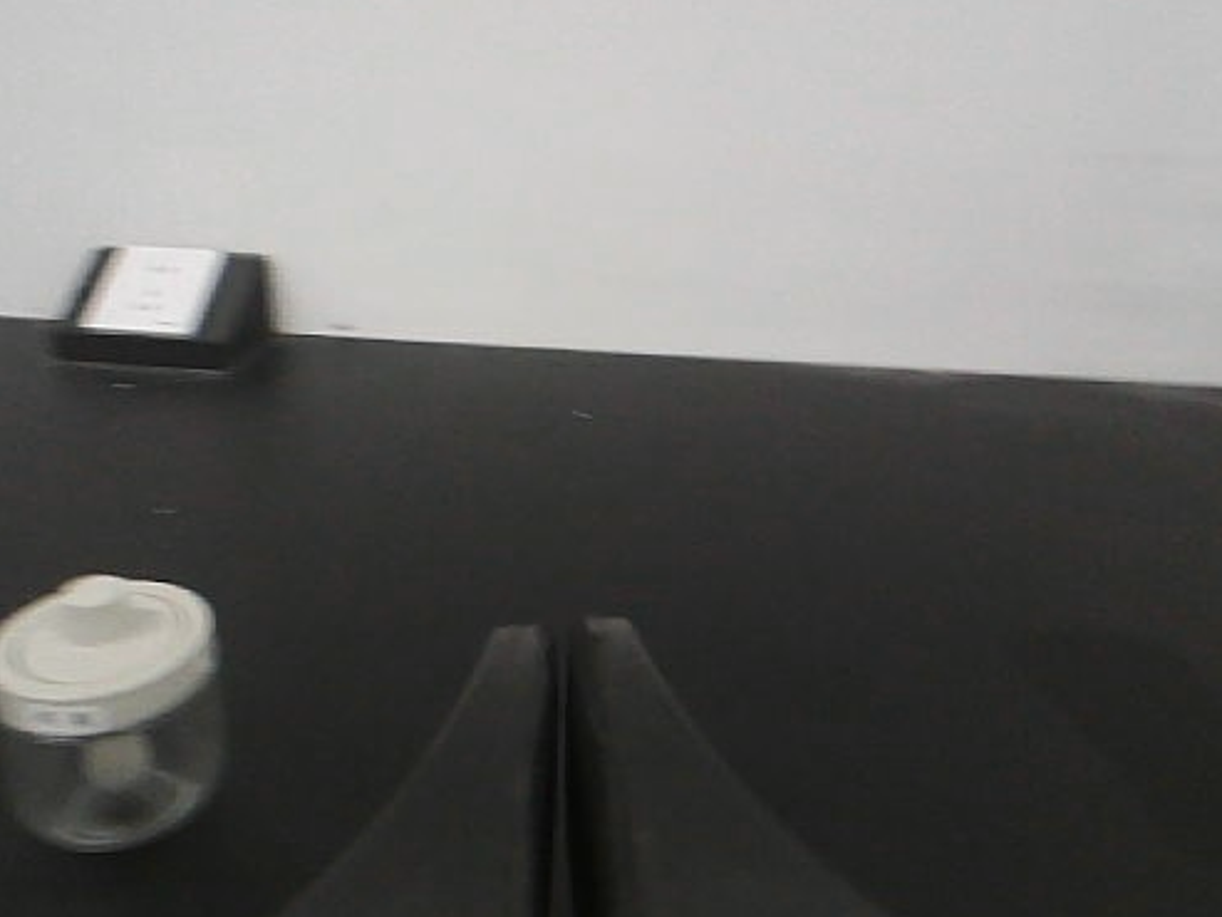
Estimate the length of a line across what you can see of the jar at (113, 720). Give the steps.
True size ~ 10.5 cm
Opposite edges: (82, 579), (141, 845)
Apparent size = sqrt((141 - 82)**2 + (845 - 579)**2) = 272 px
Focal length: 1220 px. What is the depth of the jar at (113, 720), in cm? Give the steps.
Depth = focal length * true size / apparent size = 1220 * 10.5 / 272 = 47.1 cm
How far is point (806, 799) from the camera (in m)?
0.505
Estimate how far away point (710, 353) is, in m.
0.957
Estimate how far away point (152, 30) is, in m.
0.933
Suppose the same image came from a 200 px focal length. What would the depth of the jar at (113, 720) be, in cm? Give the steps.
Depth = focal length * true size / apparent size = 200 * 10.5 / 272 = 7.7 cm
